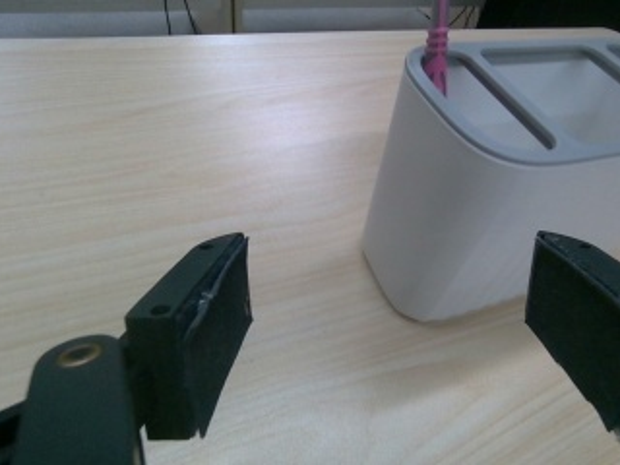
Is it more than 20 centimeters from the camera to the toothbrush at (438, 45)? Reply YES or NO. NO
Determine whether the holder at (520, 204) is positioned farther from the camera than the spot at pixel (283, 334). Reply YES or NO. NO
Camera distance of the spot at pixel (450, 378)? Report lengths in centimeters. 19.4 centimeters
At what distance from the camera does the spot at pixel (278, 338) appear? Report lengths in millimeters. 201 millimeters
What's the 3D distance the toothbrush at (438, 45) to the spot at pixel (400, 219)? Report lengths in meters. 0.072 meters
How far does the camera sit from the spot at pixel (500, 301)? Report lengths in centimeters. 21.8 centimeters
